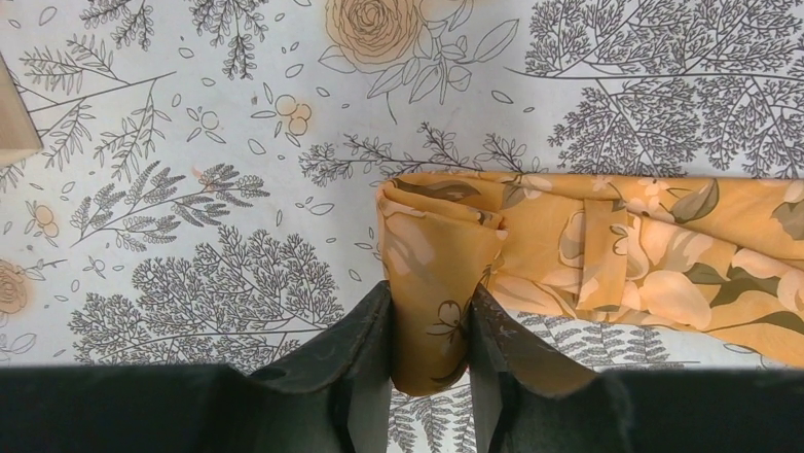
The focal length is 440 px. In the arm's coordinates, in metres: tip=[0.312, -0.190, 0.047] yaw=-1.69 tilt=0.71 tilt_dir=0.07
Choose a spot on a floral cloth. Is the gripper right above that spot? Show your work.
Floral cloth: at (731, 258)
Going straight down, the gripper lands at: (431, 290)
Error right in the image ≈ 0.106 m
Error up in the image ≈ 0.009 m
Image right, in the arm's axes = (cos(yaw), sin(yaw)) = (cos(-1.69), sin(-1.69)) = (-0.119, -0.993)
Image up, in the arm's axes = (-sin(yaw), cos(yaw)) = (0.993, -0.119)
Move = error right × image right + error up × image up = 0.106 × (-0.119, -0.993) + 0.009 × (0.993, -0.119) = (-0.004, -0.106) m
Goal = tip + move = (0.312, -0.190) + (-0.004, -0.106) = (0.308, -0.296) m
Distance to move = √((-0.004)² + (-0.106)²) = 0.106 m
Lined up (within 0.02 m)? 0.106 ≥ 0.02, so no
